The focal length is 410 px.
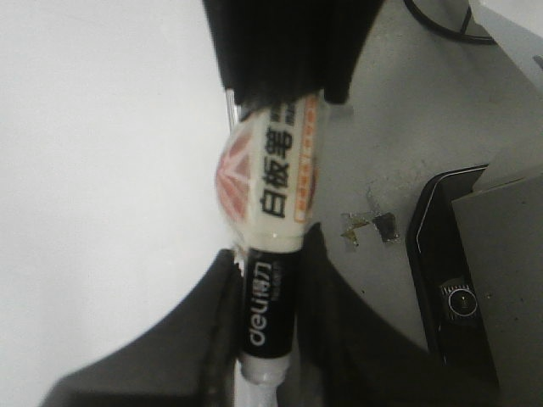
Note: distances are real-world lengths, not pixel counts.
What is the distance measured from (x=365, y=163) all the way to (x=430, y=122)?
19.3 centimetres

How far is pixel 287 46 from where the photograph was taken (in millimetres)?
89

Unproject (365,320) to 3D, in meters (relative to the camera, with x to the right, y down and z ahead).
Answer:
(0.019, 0.028, 0.084)

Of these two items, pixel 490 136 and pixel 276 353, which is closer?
pixel 276 353

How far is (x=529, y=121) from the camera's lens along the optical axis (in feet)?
3.315

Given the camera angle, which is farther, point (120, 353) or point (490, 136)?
point (490, 136)

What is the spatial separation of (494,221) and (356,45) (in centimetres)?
68.7

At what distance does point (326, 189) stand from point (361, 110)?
9.23 inches

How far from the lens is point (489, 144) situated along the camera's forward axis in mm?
1011

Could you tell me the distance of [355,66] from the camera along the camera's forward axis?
9.4cm

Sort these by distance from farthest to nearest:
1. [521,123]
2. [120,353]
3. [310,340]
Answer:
[521,123], [310,340], [120,353]

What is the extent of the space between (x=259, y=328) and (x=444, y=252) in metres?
0.828

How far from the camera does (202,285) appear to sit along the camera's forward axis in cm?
10.0

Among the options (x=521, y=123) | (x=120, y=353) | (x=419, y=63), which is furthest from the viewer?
(x=419, y=63)

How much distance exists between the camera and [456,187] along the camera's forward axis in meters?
0.883

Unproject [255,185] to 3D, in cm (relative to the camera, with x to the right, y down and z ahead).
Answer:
(-0.4, 0.0, 10.4)

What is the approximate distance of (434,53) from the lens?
1.109 meters

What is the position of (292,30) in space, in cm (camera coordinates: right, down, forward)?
(0.4, -3.2, 8.7)

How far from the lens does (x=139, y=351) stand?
0.229 ft

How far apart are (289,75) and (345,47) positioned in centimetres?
1.3

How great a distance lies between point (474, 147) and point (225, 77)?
1047 mm

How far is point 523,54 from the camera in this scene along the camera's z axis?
38.8 cm

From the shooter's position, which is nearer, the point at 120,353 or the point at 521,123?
the point at 120,353
